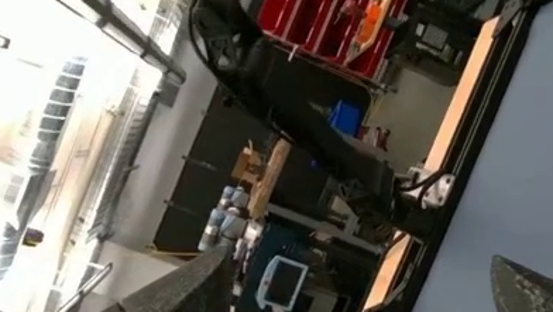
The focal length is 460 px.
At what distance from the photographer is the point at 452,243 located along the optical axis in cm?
63.7

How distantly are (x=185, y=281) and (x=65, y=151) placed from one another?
437.5 cm

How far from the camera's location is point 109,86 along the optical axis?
13.813 feet

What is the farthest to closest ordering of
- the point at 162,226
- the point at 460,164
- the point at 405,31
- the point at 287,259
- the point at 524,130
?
the point at 162,226 > the point at 405,31 > the point at 287,259 > the point at 460,164 > the point at 524,130

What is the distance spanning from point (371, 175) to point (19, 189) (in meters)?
3.809

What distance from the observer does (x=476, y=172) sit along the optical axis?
651 mm

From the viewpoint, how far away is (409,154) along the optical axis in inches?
132.10

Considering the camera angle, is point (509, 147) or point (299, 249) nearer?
point (509, 147)

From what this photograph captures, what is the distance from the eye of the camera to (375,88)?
174.80 inches

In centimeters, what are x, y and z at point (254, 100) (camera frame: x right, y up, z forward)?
(-2.4, 6.2, 53.6)

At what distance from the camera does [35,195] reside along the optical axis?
3.913 m

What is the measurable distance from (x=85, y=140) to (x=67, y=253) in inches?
41.30

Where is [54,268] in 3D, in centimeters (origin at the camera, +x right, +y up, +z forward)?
(-199.9, -102.5, 422.8)

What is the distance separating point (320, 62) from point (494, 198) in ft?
13.119

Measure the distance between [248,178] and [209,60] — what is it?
292.2cm

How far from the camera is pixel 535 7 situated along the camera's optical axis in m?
0.662

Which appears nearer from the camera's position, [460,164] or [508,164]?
[508,164]

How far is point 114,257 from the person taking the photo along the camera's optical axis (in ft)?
14.820

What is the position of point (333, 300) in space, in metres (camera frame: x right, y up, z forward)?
(0.381, -0.955, 2.969)

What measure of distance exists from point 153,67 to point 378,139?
85.46 inches

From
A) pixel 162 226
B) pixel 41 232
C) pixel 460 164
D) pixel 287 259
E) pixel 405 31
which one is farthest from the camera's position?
pixel 162 226

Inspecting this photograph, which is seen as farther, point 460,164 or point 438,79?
point 438,79

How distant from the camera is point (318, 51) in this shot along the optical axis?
435.6 cm
